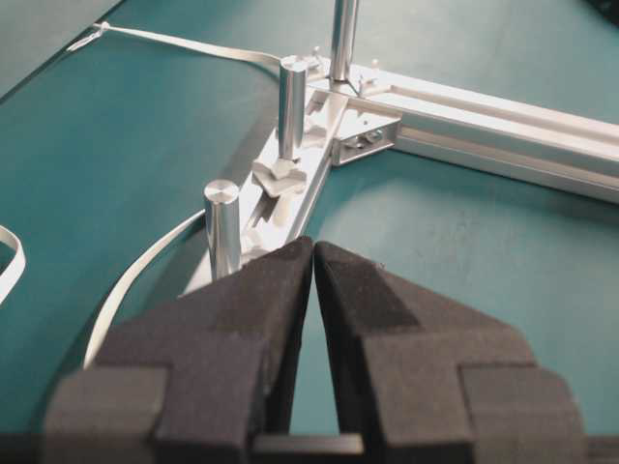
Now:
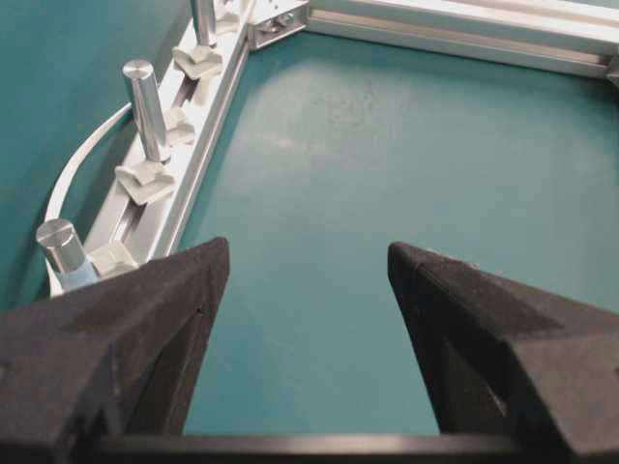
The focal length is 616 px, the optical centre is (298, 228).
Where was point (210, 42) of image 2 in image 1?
[293, 156]
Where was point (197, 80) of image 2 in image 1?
[277, 198]
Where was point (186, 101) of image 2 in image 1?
[261, 220]
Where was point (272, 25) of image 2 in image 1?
[358, 141]
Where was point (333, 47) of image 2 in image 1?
[421, 170]
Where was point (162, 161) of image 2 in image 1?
hidden
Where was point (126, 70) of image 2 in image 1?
[208, 191]
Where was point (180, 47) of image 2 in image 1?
[260, 160]
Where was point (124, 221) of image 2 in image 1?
hidden
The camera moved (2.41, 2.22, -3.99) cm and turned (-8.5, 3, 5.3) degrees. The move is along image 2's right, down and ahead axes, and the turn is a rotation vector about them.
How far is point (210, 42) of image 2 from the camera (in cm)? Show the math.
Same point in image 1: (293, 156)
Lens distortion: small
Without the rotation = (293, 156) rotated by (8.5, -3, -5.3) degrees = (249, 63)
Parallax in x = 249 - 210 = 39 px
Pixels from centre = 249 - 298 = -49 px
Depth = (focal length · move right - pixels from centre · move ahead) / parallax = (616 · 2.41 - (-49) · (-3.99)) / 39 = (1484.56 - 195.51) / 39 = 1289.05 / 39 = 33.1 cm
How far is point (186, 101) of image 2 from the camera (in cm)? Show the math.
Same point in image 1: (261, 220)
Lens distortion: small
Without the rotation = (261, 220) rotated by (8.5, -3, -5.3) degrees = (223, 133)
Parallax in x = 223 - 186 = 37 px
Pixels from centre = 223 - 298 = -75 px
Depth = (focal length · move right - pixels from centre · move ahead) / parallax = (616 · 2.41 - (-75) · (-3.99)) / 37 = (1484.56 - 299.25) / 37 = 1185.31 / 37 = 32.0 cm
